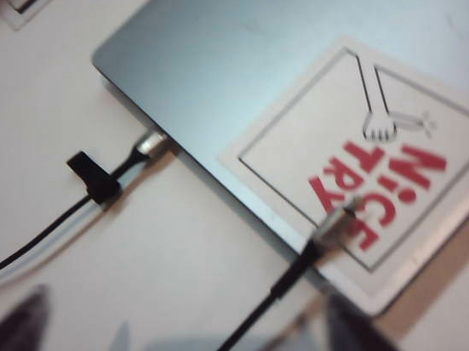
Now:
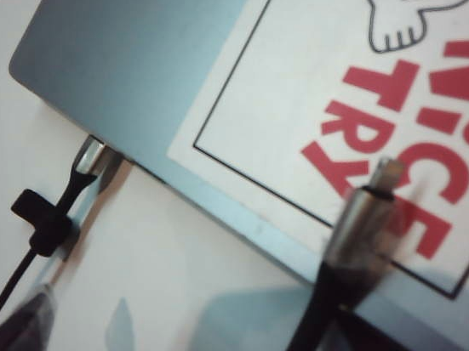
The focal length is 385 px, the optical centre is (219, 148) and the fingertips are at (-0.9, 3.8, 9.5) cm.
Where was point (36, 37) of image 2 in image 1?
[122, 43]
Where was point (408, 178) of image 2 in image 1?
[364, 208]
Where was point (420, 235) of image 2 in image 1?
[362, 238]
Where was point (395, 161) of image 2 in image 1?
[360, 198]
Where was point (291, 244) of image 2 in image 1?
[290, 229]
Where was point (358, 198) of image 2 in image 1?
[338, 212]
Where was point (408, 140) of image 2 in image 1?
[369, 189]
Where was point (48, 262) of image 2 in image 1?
[89, 209]
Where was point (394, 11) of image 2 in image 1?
[381, 118]
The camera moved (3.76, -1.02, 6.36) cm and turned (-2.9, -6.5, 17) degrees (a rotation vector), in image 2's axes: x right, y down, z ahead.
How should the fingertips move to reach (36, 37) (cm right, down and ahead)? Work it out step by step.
Same point in image 1: (122, 43)
Lens distortion: small
Corrected for the turn = (122, 43) rotated by (2.9, 6.5, -17) degrees = (137, 51)
Parallax in x = 137 - 36 = 101 px
Pixels from centre = 137 - 219 = -82 px
Depth = (focal length * move right - pixels from centre * move ahead) / parallax = (385 * 3.76 - (-82) * 6.36) / 101 = (1447.6 - (-521.52)) / 101 = 1969.12 / 101 = 19.5 cm
Right of the camera = (x - centre x) * depth / focal length = (36 - 219) * 19.5 / 385 = -9.3 cm
Down from the camera = (y - centre y) * depth / focal length = (37 - 148) * 19.5 / 385 = -5.6 cm
From the fingertips = (right, down, depth) - fingertips = (-9.3, -5.6, 19.5) - (-0.9, 3.8, 9.5) = (-8.4, -9.4, 10.0) cm
Is that point where the fingertips would close? no
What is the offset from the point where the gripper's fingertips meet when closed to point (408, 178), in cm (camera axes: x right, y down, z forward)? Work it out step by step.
Same point in image 1: (364, 208)
Lens distortion: small
Corrected for the turn = (364, 208) rotated by (2.9, 6.5, -17) degrees = (424, 137)
Parallax in y = 137 - 178 = -41 px
Pixels from centre = 137 - 148 = -11 px
Depth = (focal length * move down - pixels from centre * move ahead) / parallax = (385 * (-1.02) - (-11) * 6.36) / (-41) = (-392.7 - (-69.96)) / (-41) = -322.74 / (-41) = 7.9 cm
Right of the camera = (x - centre x) * depth / focal length = (408 - 219) * 7.9 / 385 = 3.9 cm
Down from the camera = (y - centre y) * depth / focal length = (178 - 148) * 7.9 / 385 = 0.6 cm
From the fingertips = (right, down, depth) - fingertips = (3.9, 0.6, 7.9) - (-0.9, 3.8, 9.5) = (4.8, -3.2, -1.6) cm
Is that point where the fingertips would close? no
